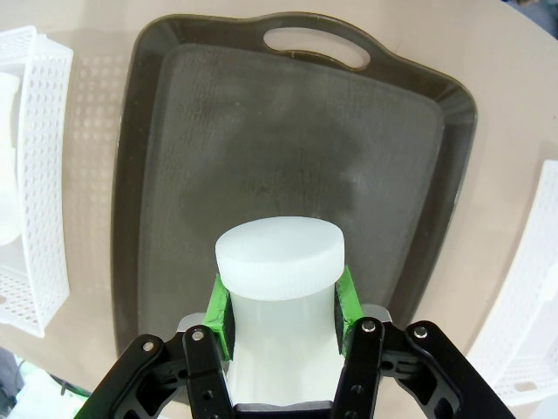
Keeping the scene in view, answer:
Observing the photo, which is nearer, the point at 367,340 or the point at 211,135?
the point at 367,340

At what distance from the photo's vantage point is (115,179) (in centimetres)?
23.3

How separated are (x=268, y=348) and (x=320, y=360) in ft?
0.081

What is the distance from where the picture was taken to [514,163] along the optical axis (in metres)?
0.257

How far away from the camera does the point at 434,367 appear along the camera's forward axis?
0.264 feet

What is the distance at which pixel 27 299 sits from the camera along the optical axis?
26.2cm

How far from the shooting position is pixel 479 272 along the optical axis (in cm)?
29.3

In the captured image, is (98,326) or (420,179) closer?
(420,179)

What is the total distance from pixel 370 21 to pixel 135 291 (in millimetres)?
332

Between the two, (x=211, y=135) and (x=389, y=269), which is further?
(x=389, y=269)

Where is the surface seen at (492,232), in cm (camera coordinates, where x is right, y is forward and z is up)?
(22.1, 27.9, -1.5)

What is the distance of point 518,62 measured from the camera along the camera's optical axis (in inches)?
8.88

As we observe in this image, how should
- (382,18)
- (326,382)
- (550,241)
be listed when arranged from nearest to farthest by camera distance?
(326,382) → (382,18) → (550,241)

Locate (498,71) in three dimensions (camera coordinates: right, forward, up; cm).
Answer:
(21.1, 23.1, 14.3)

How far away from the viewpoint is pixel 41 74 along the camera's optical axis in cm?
18.5

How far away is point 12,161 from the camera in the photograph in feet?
0.807

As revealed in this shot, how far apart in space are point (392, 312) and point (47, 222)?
354 millimetres

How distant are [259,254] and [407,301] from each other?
0.715 feet

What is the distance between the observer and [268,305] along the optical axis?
0.122m

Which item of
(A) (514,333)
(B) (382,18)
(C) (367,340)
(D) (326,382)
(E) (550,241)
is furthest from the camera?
(A) (514,333)

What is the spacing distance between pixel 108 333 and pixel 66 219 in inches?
5.61

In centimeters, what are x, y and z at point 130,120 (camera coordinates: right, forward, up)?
(-11.9, 22.4, 7.8)

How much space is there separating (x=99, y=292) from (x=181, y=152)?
18.4cm
